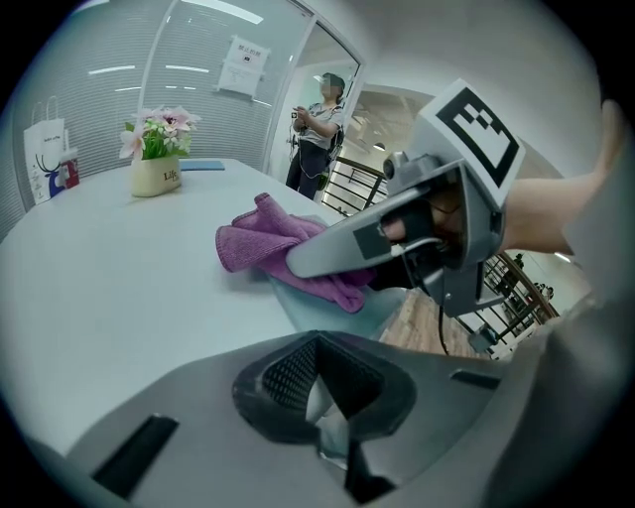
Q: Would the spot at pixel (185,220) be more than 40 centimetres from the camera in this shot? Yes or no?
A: no
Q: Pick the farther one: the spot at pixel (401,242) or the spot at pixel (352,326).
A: the spot at pixel (352,326)
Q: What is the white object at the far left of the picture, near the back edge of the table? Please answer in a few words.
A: A bag with handles
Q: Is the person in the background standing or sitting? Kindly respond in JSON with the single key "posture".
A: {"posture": "standing"}
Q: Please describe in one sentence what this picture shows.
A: A fisheye view from a gripper shows a second hand-held gripper with a black-and-white marker holding a purple cloth at a white table, with potted flowers and a person in the background.
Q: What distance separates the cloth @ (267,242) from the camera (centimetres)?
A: 12.3 centimetres
